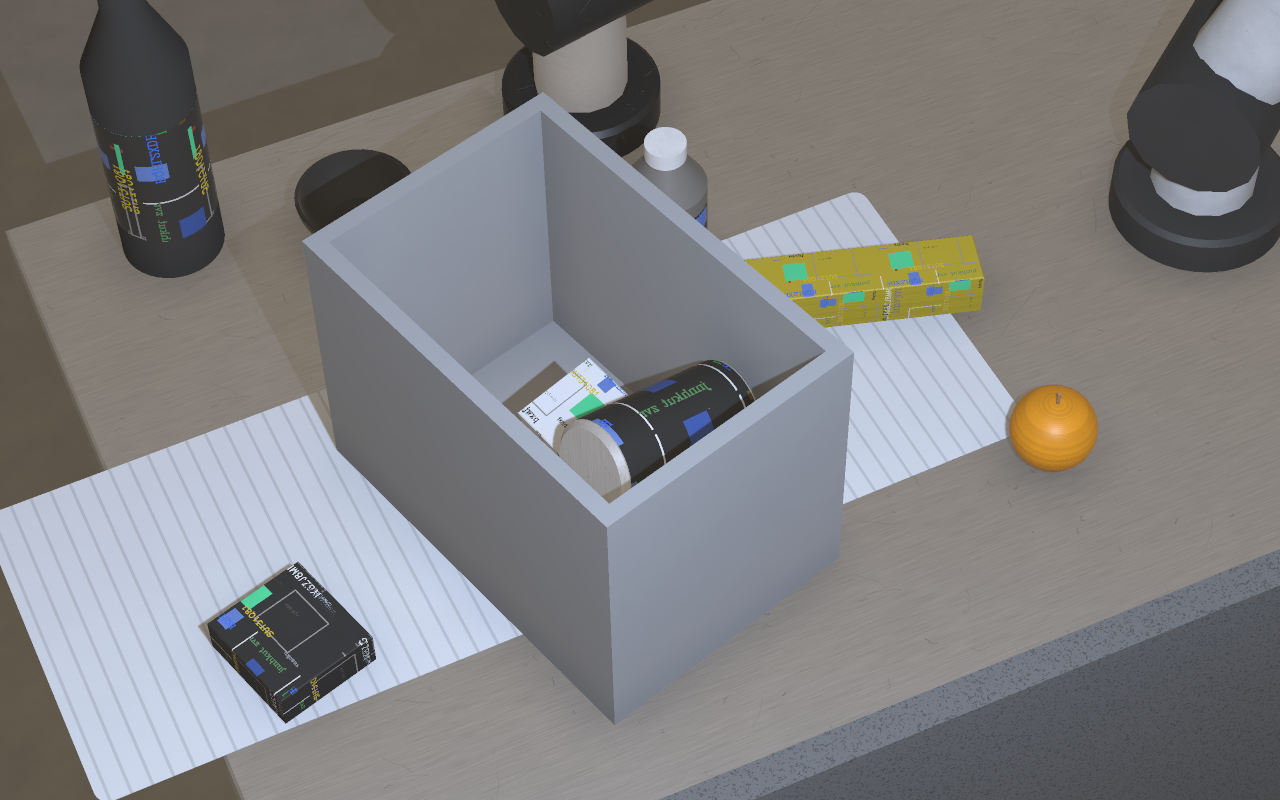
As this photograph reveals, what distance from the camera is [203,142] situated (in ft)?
6.45

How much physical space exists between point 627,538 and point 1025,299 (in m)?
0.49

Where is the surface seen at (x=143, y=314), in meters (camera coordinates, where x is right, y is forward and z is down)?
(-0.362, 2.009, -0.062)

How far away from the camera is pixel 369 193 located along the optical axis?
207.2cm

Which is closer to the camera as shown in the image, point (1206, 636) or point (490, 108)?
point (1206, 636)

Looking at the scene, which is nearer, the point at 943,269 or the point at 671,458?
the point at 671,458

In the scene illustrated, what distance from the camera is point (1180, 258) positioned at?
200.7 centimetres

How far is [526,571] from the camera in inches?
69.30

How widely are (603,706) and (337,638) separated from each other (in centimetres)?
18.0

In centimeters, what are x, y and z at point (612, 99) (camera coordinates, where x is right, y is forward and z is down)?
(-2.1, 208.4, -22.8)

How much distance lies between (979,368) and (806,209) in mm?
194

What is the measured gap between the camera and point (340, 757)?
1.77m

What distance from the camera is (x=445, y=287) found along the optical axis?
1.88 meters

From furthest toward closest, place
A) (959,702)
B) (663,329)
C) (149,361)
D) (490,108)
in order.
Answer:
(490,108) > (149,361) > (663,329) > (959,702)

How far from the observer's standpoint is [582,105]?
2.08 meters

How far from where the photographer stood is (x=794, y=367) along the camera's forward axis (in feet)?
5.70

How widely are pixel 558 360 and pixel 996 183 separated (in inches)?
14.56
